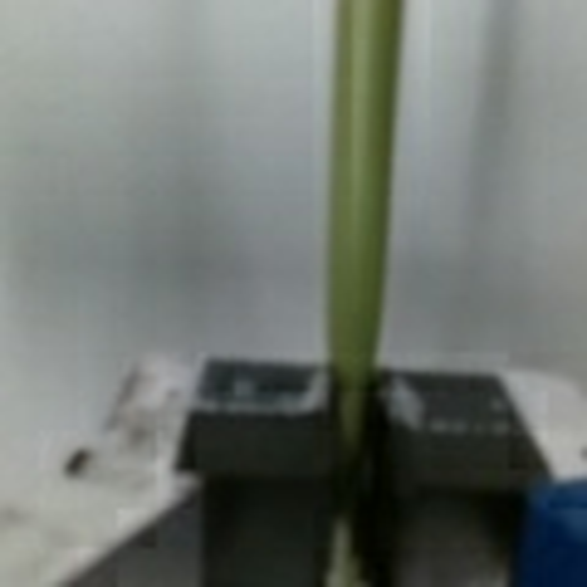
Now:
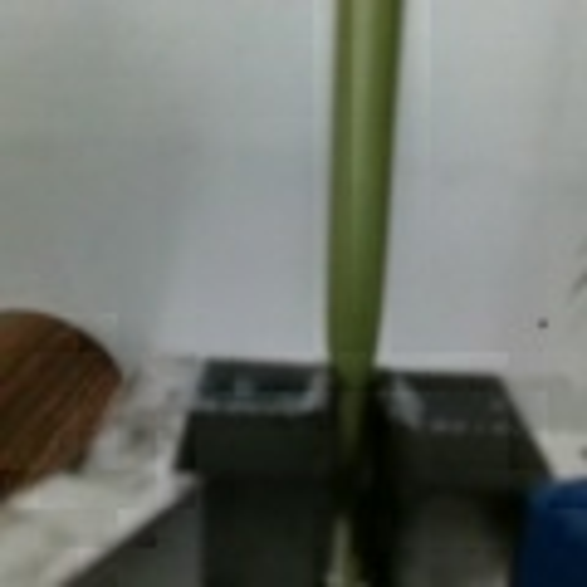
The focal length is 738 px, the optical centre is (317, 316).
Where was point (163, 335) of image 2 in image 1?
out of view
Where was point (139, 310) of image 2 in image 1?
out of view
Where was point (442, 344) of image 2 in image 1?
out of view
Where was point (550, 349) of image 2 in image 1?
out of view
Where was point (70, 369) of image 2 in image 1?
out of view
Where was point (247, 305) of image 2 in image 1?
out of view
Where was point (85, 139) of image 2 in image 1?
out of view
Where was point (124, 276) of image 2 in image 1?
out of view
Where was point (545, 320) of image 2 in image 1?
out of view
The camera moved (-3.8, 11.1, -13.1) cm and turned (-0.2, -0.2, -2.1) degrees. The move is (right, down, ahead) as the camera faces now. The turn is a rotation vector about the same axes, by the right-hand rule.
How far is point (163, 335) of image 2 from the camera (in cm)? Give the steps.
Same point in image 1: out of view, so can't triangulate
Estimated depth ≈ 32.3 cm
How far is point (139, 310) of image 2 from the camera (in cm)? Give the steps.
Same point in image 1: out of view, so can't triangulate
Estimated depth ≈ 32.0 cm
